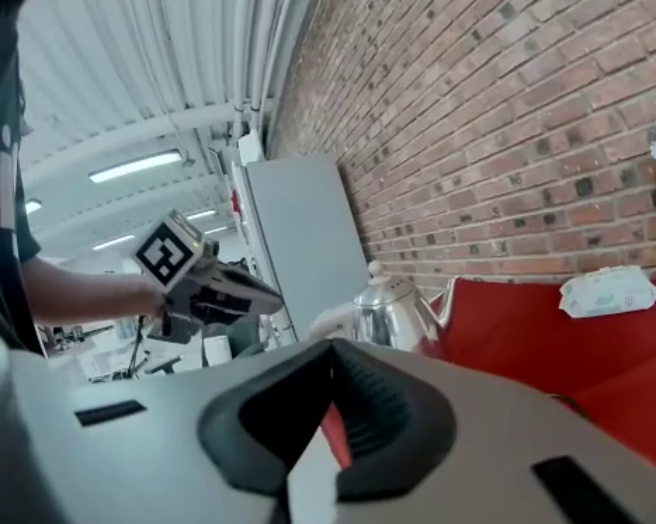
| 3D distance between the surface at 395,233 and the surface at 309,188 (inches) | 19.4 |
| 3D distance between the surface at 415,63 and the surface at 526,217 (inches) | 24.1 |
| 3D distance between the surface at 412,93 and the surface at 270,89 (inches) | 69.2 |
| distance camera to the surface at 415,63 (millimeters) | 509 |
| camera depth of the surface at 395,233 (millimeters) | 966 |
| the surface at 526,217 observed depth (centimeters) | 43.3 |
